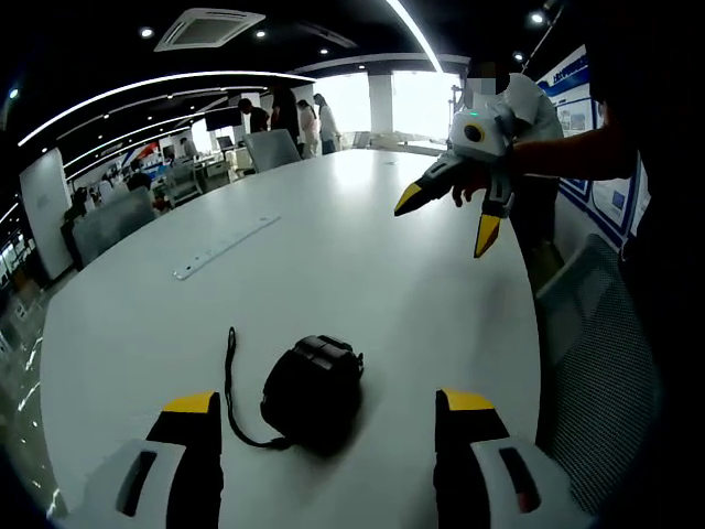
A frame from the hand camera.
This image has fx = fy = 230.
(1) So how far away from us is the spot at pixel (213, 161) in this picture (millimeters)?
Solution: 3316 millimeters
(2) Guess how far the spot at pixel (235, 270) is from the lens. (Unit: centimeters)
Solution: 37.9 centimeters
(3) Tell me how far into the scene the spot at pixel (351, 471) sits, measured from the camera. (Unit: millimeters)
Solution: 145 millimeters
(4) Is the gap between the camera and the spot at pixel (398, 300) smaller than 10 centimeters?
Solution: no
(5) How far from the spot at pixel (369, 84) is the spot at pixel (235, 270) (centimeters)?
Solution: 572.5 centimeters
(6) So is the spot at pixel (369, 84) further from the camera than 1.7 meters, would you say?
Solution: yes
